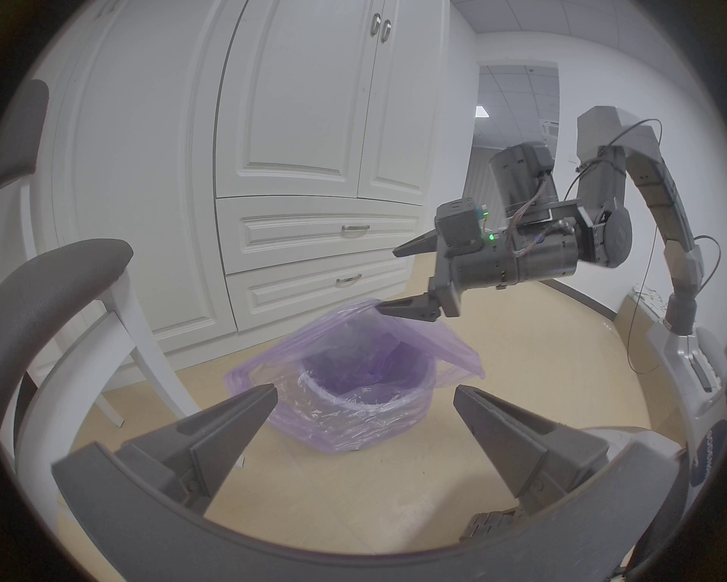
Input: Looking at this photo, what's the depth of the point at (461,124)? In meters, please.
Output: About 1.551m.
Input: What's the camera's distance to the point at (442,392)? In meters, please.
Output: Looks like 0.504m.
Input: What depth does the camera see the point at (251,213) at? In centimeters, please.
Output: Around 40.4cm.
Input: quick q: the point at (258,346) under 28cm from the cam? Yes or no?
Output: No
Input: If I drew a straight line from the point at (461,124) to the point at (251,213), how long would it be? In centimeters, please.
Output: They're about 236.6cm apart.
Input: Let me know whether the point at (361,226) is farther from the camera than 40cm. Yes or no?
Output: Yes
